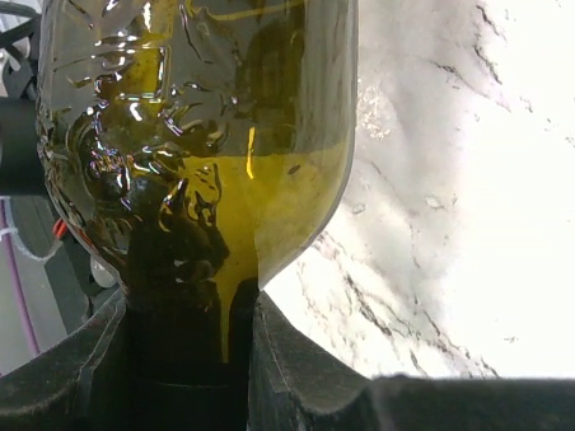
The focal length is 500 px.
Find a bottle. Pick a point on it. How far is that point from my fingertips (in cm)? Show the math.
Where the fingertips would meet: at (197, 298), depth ≈ 14.9 cm
Bottle: at (197, 75), depth ≈ 8.9 cm
Ahead = object depth - fingertip depth = 8.9 - 14.9 = -6.0 cm
Right of the fingertips ≈ 0.2 cm
Down from the fingertips ≈ -4.8 cm
Straight-line distance = √(ahead² + right² + down²) = √((-6.0)² + 0.2² + (-4.8)²) = 7.7 cm
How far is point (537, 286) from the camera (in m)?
0.173
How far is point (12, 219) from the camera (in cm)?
41.0
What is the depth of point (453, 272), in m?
0.191
